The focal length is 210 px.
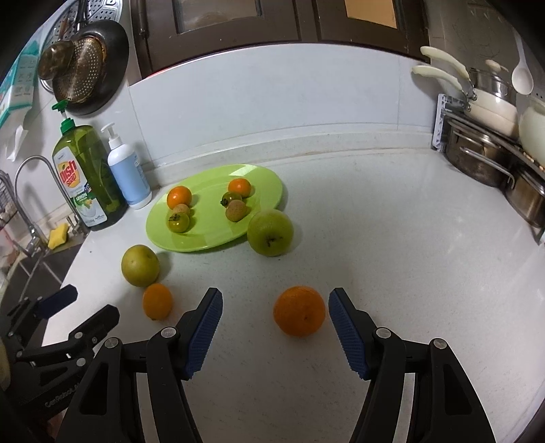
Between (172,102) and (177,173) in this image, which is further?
(177,173)

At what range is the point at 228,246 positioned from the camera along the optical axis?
0.831 feet

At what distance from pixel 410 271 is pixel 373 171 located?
22.8cm

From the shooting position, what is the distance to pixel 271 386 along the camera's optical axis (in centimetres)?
13.2

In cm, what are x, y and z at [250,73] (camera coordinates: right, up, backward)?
(-4.8, 30.4, -30.9)

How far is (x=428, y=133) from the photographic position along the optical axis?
410 mm

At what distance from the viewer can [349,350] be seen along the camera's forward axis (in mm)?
79

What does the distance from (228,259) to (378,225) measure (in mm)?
192

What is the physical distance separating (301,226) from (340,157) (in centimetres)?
23.2

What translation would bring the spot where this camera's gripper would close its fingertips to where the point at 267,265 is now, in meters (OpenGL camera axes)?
(-0.010, 0.003, -0.095)

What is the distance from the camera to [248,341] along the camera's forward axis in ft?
0.537

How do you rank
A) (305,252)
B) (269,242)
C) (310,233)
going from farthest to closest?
(310,233), (305,252), (269,242)

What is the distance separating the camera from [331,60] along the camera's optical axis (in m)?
0.301

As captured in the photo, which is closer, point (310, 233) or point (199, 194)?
point (310, 233)

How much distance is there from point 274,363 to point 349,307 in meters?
0.095

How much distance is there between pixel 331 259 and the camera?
0.720 ft

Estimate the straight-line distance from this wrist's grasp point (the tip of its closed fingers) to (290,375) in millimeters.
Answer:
75

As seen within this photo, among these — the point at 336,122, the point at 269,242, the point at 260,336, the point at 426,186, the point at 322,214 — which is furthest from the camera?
the point at 336,122

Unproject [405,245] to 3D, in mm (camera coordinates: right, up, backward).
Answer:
(156, -13, -217)

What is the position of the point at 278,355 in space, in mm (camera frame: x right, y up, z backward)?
(3, -99, -152)

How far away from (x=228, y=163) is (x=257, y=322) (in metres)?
0.342

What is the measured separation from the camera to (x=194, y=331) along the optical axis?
77 millimetres

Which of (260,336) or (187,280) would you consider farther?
(187,280)

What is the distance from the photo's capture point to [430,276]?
0.179 m

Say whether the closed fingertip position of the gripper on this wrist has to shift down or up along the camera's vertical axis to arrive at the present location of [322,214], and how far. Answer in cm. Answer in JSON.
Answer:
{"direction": "up", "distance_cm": 6.3}

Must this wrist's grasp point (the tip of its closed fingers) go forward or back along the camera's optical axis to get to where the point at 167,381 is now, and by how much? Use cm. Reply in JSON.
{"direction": "back", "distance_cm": 8.2}

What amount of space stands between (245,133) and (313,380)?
0.424 m
